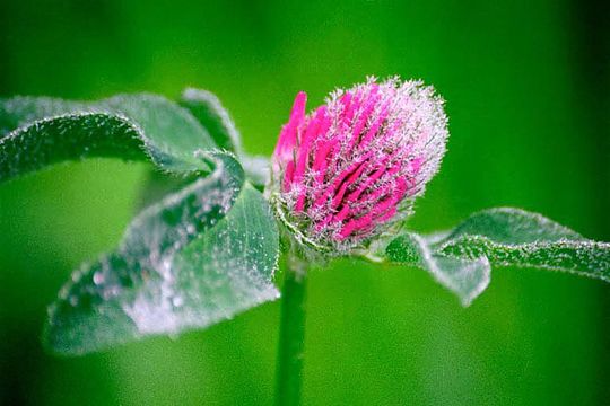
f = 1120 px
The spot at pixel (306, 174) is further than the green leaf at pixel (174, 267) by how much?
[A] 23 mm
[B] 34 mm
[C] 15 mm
[B]

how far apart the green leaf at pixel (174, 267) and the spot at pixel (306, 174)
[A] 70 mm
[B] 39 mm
[B]

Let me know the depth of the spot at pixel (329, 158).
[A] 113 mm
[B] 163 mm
[B]

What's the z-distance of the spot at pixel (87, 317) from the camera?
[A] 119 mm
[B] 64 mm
[A]

